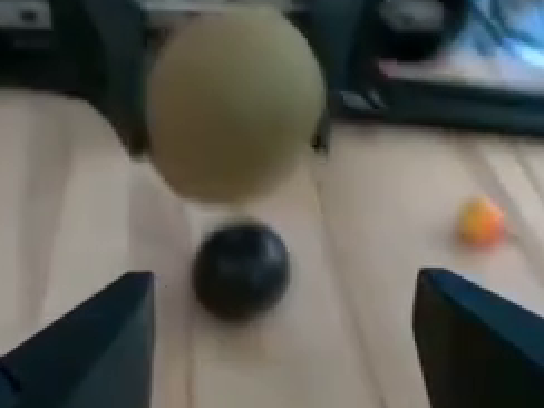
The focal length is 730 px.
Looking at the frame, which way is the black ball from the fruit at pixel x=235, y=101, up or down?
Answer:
Down
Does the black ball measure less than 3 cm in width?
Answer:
No
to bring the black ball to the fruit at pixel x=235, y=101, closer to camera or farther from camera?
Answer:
Closer
